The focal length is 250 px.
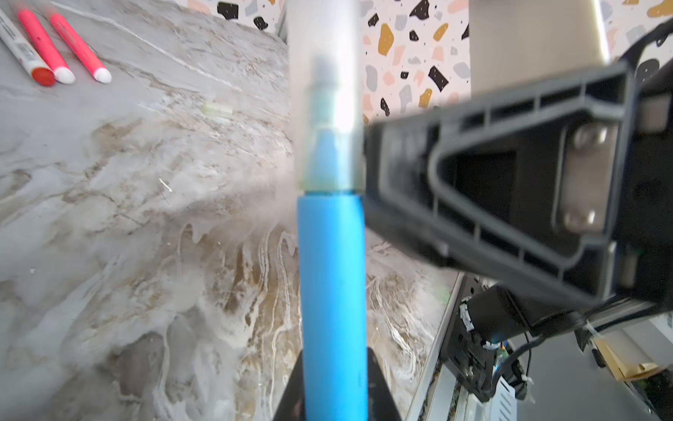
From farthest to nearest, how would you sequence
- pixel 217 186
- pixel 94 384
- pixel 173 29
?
pixel 173 29 → pixel 217 186 → pixel 94 384

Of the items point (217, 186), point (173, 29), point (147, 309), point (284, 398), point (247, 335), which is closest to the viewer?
point (284, 398)

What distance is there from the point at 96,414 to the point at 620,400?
795 millimetres

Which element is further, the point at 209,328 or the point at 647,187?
the point at 209,328

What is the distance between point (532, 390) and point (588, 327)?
1.028 feet

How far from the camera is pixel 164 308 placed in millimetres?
192

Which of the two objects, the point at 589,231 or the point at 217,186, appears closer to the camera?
the point at 589,231

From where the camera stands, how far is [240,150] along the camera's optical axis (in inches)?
13.62

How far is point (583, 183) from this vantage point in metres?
0.076

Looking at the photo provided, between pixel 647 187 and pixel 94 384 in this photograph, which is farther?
pixel 94 384

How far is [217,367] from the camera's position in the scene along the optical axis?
0.609 ft

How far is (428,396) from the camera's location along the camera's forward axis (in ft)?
0.871

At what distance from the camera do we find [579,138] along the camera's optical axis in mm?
75

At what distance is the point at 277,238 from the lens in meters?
0.286

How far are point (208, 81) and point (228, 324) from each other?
0.353 meters

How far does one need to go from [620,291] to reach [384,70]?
0.671 m

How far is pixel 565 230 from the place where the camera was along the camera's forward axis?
76 millimetres

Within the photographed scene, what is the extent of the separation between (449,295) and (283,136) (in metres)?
0.353

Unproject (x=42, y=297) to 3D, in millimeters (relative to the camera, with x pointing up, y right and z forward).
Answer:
(-51, -184, 163)

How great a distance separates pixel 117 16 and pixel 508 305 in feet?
2.150

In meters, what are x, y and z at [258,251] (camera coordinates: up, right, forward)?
(-0.040, -0.080, 0.264)

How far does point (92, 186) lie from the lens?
0.220 m

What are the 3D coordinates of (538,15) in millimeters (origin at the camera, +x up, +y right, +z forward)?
(66, 73, 94)
